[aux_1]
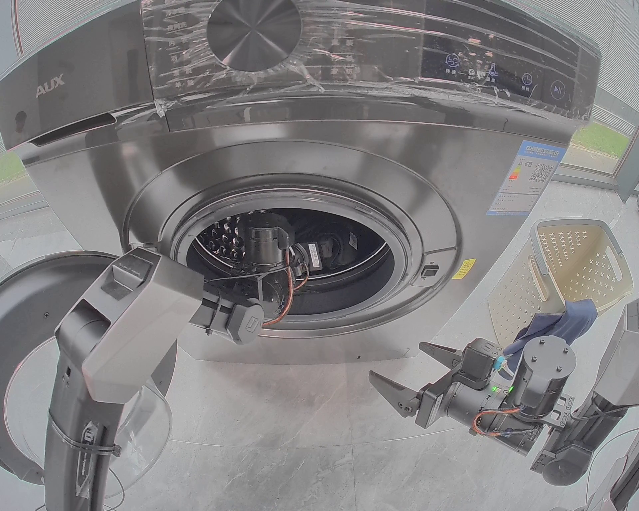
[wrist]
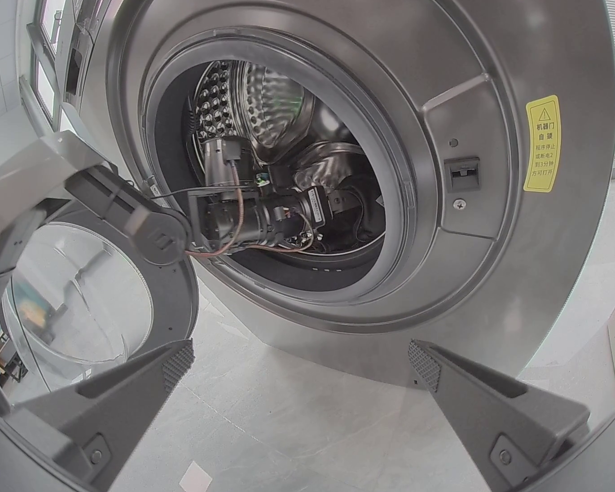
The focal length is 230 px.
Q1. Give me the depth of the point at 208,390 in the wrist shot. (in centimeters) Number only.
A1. 60.1

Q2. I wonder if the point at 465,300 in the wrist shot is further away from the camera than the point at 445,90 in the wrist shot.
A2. Yes.

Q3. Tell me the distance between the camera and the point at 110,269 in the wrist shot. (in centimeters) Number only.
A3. 29.1

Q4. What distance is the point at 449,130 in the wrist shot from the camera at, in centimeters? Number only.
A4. 11.0

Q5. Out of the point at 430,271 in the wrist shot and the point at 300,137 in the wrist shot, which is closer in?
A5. point at 430,271 in the wrist shot

